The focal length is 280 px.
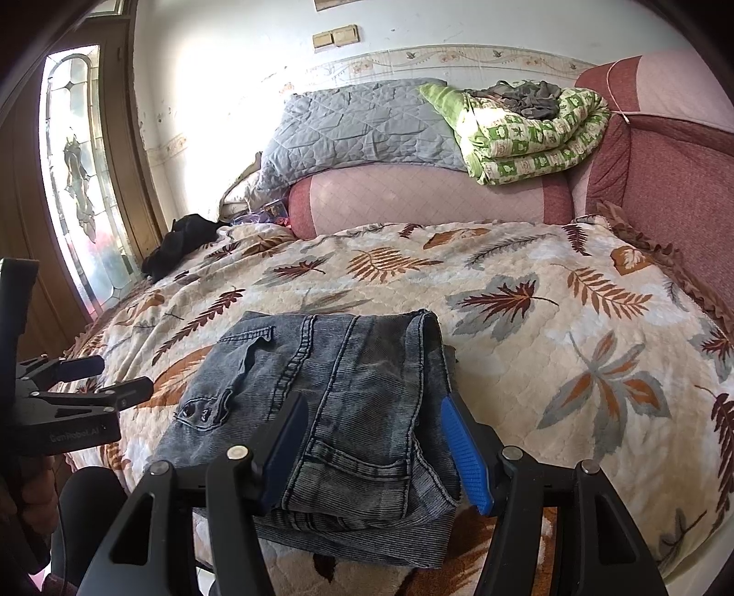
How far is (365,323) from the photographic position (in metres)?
0.234

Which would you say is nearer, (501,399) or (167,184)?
(501,399)

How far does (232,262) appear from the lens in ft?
2.063

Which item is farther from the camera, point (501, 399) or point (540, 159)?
point (540, 159)

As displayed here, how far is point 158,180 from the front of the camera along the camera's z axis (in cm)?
98.4

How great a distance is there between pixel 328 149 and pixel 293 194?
0.178m

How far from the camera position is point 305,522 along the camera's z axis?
134mm

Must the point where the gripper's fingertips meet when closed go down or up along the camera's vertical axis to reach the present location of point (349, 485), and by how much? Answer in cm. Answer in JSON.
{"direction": "down", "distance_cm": 6.0}

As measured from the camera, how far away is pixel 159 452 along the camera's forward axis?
17.3cm

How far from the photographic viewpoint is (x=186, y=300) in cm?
47.2

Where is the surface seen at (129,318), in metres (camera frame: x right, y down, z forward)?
(-0.589, -0.012, 0.497)

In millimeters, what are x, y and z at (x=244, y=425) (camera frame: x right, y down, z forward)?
(-91, 72, 177)

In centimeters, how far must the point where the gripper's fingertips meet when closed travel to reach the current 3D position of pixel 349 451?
5.7

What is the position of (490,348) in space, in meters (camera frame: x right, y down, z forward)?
(0.122, 0.025, 0.272)

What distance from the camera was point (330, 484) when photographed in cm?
14.3

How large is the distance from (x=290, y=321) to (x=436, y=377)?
143 millimetres

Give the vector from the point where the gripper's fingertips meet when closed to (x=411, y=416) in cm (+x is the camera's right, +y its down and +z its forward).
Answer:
(2.5, 2.5, 5.1)

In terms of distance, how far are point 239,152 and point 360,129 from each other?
65.1 centimetres

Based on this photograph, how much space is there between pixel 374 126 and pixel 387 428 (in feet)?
2.286

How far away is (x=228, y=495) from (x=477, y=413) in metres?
0.202

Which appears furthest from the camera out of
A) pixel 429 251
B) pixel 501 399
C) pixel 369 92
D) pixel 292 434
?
pixel 369 92

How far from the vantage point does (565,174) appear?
551 millimetres

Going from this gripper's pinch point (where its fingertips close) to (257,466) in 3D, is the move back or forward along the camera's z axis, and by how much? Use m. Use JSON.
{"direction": "back", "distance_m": 0.062}

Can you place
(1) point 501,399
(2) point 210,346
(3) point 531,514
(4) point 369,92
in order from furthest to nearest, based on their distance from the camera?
(4) point 369,92 → (2) point 210,346 → (1) point 501,399 → (3) point 531,514

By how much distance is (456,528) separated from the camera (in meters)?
0.139

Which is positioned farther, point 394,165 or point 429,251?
point 394,165

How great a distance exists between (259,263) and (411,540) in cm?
63.2
